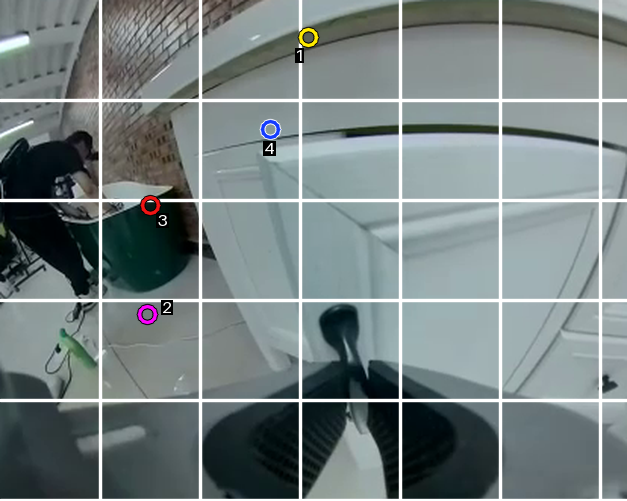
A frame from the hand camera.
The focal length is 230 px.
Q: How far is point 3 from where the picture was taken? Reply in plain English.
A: Approximately 115.6 cm.
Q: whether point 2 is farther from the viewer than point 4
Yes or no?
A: yes
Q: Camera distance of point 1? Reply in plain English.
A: I'd say 17.0 cm.
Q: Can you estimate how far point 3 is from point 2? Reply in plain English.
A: ~58.3 cm
